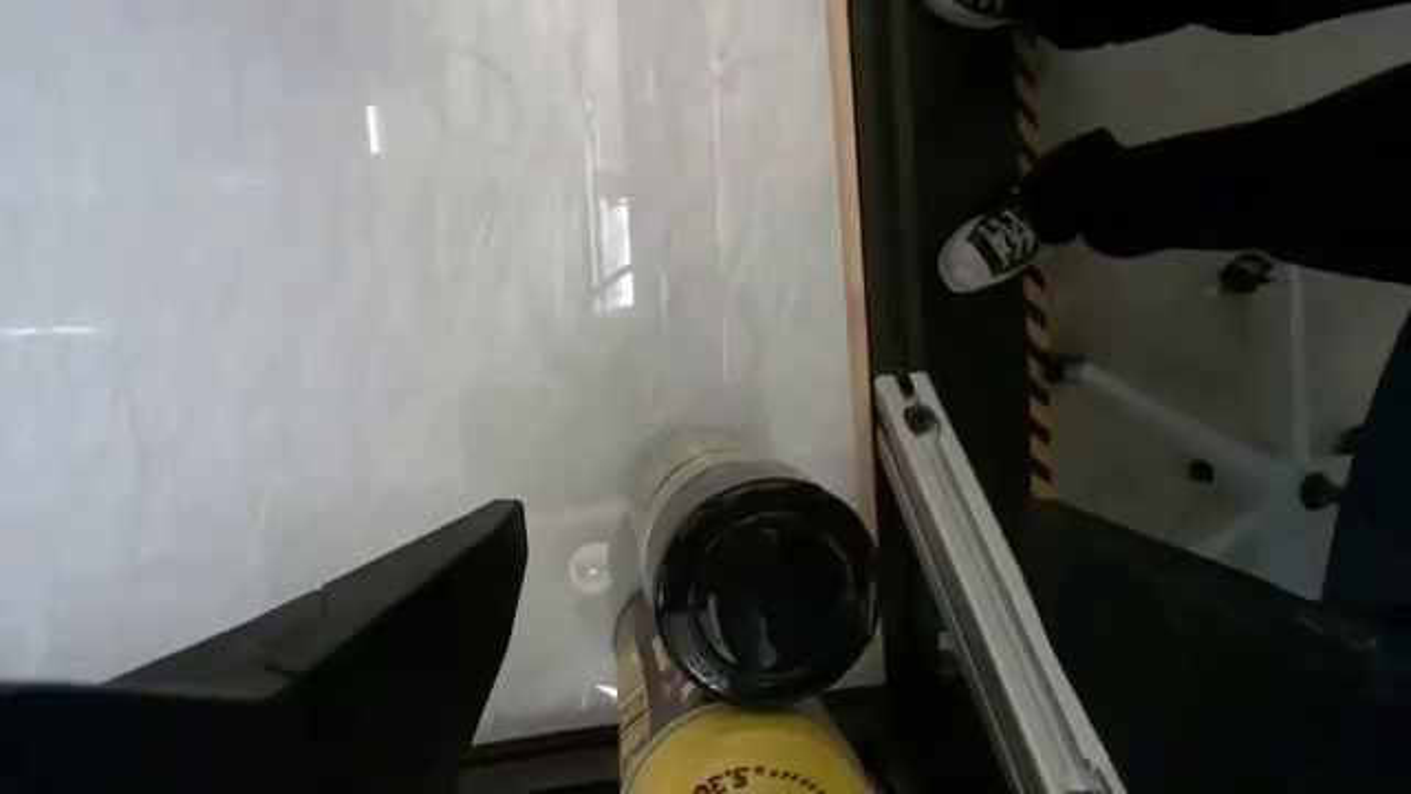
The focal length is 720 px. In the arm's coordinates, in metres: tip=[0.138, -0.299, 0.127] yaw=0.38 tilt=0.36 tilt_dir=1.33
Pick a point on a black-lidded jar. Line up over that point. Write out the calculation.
Black-lidded jar: at (757, 550)
Where the gripper would land: (737, 499)
Offset right in the image ≈ 0.003 m
Offset up in the image ≈ -0.009 m
Image right, in the arm's axes = (cos(yaw), sin(yaw)) = (cos(0.38), sin(0.38)) = (0.929, 0.371)
Image up, in the arm's axes = (-sin(yaw), cos(yaw)) = (-0.371, 0.929)
Move = offset right × image right + offset up × image up = 0.003 × (0.929, 0.371) + (-0.009) × (-0.371, 0.929) = (0.006, -0.007) m
New position = tip + move = (0.138, -0.299) + (0.006, -0.007) = (0.144, -0.306) m
Distance to move = √(0.006² + (-0.007)²) = 0.009 m
Already lined up (within 0.02 m)? 0.009 < 0.02, so yes
